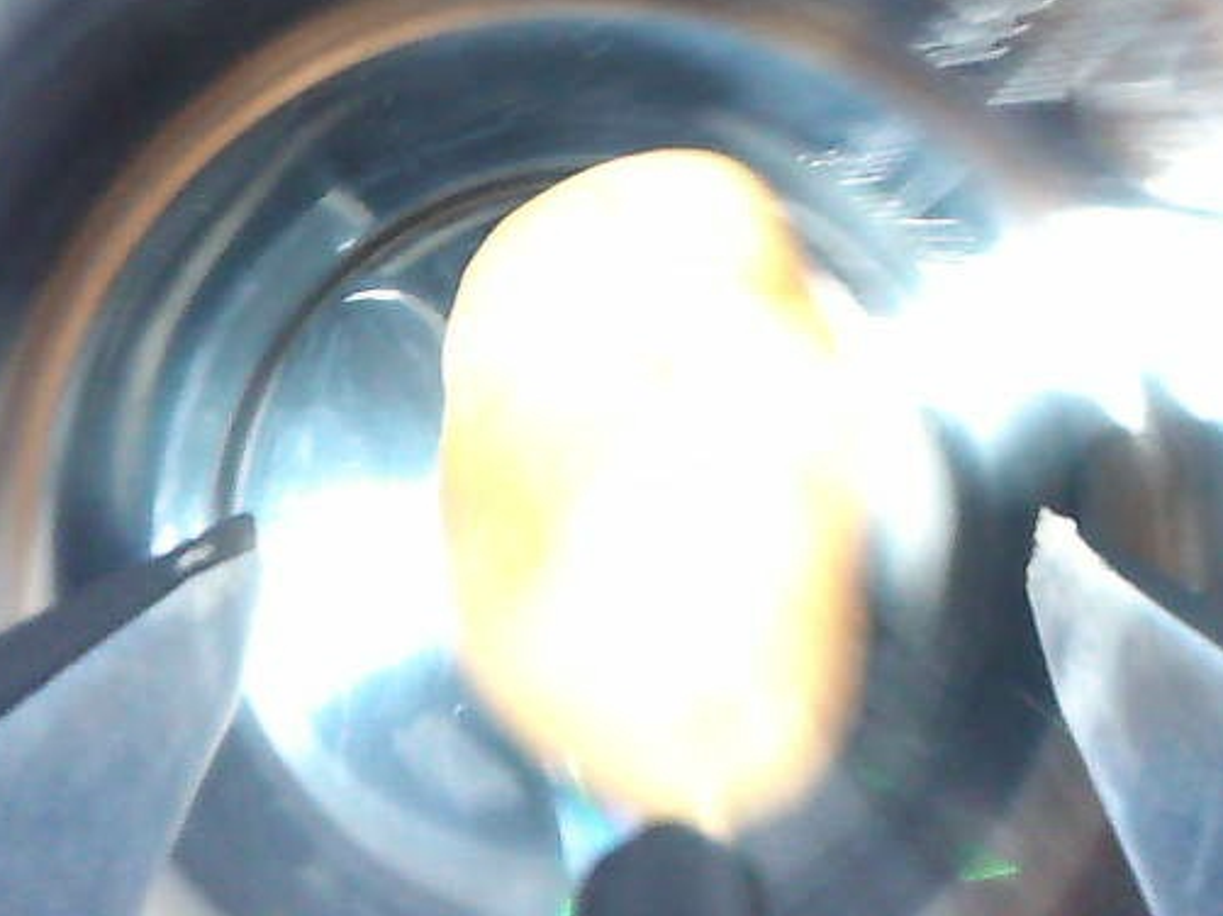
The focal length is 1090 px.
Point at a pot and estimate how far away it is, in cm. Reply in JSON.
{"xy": [123, 237], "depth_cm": 17.9}
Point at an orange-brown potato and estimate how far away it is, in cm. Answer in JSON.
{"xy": [649, 481], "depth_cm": 13.6}
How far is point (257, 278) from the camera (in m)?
0.198
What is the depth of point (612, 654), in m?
0.137
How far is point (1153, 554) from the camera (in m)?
0.177
